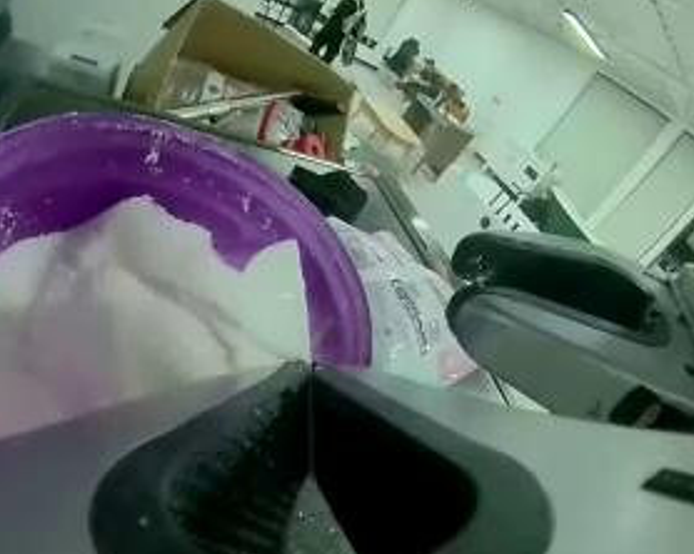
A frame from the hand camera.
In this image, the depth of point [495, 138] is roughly 524 cm.
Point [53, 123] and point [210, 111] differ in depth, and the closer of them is point [53, 123].
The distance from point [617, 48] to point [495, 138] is 211 cm.
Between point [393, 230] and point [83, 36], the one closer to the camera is point [393, 230].
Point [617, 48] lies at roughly 354 cm from the camera.
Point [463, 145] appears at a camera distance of 407 cm.
